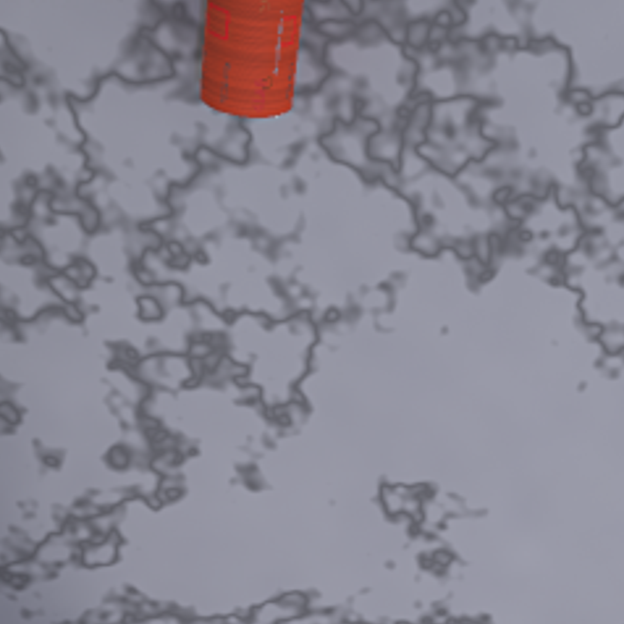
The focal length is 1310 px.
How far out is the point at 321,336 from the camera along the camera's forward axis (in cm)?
42.9

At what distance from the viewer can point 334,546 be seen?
47.0 centimetres

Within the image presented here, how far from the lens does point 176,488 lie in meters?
0.461

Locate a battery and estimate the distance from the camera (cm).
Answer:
(253, 14), 35.2 cm

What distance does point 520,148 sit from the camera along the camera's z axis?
15.46 inches

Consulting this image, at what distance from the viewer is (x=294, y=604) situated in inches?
19.05

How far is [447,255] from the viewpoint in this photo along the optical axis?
412mm

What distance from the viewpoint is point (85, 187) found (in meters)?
0.409
